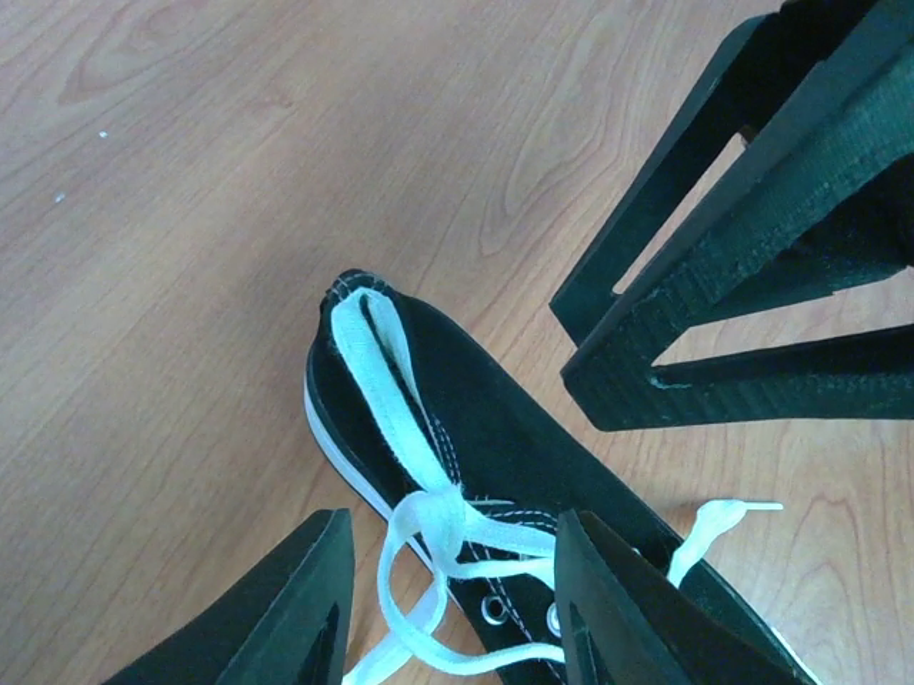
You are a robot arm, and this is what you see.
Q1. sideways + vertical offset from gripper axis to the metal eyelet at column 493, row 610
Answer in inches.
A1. right 0.4 in, down 2.4 in

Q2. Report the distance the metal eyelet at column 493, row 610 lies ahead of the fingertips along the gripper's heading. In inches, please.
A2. approximately 1.5 in

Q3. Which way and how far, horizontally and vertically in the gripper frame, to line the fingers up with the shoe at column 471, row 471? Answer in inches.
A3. right 0.2 in, down 1.5 in

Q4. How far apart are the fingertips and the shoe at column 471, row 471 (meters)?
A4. approximately 0.081 m

